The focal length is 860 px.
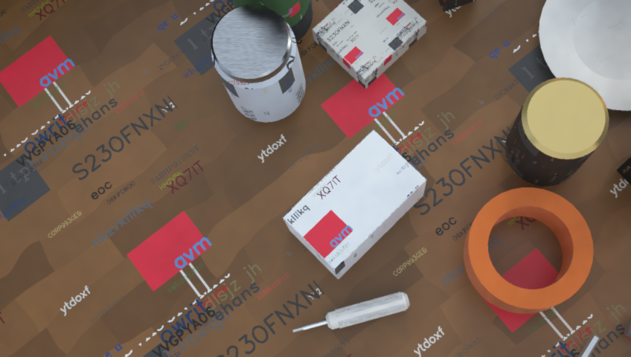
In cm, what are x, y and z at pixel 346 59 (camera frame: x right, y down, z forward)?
(3.1, -11.8, 85.6)

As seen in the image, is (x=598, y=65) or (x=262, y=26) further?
(x=598, y=65)

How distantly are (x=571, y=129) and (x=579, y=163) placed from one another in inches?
1.59

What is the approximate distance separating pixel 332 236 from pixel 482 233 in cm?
13.7

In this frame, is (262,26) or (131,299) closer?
(262,26)

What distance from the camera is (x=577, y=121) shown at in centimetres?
74.0

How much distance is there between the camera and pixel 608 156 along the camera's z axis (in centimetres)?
84.2

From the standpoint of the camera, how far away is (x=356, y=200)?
2.560 feet

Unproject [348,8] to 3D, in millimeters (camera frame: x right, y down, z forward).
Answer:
(33, -171, 869)

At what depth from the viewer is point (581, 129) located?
738 mm

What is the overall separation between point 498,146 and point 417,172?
11.6 centimetres

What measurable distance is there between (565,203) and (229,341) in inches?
13.39

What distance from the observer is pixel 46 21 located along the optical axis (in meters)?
0.922

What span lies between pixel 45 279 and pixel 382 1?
0.435 meters

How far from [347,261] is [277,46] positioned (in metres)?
0.204

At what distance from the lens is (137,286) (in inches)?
33.30

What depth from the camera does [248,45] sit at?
0.763 m

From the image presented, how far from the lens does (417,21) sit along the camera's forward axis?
86.0 cm

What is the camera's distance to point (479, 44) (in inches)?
34.62

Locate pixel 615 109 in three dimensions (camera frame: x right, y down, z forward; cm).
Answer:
(29.1, -6.7, 83.8)

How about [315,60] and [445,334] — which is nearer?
[445,334]
